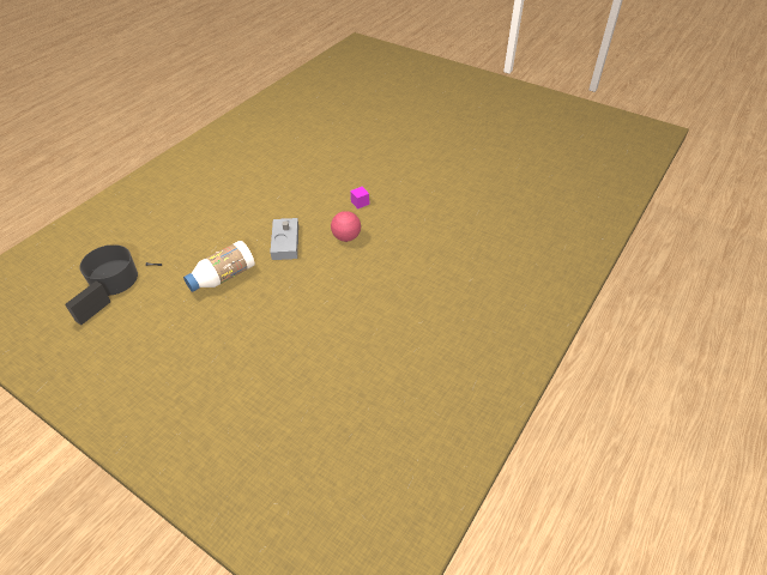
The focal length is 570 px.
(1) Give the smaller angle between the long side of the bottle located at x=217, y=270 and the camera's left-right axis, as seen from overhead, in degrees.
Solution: 41
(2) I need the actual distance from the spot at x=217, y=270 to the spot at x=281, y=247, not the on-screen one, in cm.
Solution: 12.6
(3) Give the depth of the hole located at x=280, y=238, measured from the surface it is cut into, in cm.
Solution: 0.3
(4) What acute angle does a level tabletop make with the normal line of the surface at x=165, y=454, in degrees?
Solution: 90
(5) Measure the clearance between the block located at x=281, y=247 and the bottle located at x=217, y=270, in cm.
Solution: 3.6
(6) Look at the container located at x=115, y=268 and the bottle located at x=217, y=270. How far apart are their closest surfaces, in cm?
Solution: 9.9
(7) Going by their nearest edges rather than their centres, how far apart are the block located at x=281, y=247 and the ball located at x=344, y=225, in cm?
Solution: 6.4
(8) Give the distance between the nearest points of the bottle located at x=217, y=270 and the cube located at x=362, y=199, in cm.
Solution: 24.6
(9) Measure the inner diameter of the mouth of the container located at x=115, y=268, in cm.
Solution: 8.2
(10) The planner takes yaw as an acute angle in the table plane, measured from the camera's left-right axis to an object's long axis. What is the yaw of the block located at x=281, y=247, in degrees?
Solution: 86
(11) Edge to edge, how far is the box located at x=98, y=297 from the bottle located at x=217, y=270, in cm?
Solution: 12.8
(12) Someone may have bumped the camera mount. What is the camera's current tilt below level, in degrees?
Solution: 47
